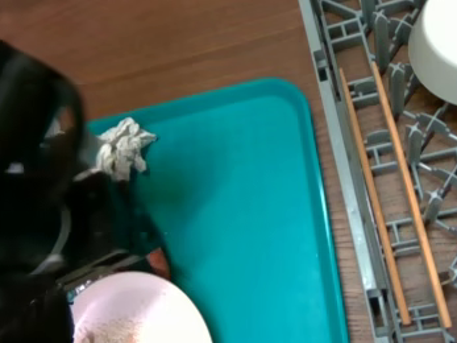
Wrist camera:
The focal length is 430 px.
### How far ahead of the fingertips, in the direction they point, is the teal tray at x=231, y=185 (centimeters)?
About 31.4 centimeters, forward only.

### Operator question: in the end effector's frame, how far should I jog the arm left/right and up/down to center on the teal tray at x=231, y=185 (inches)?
The gripper should go 1.8 inches left and 5.6 inches down.

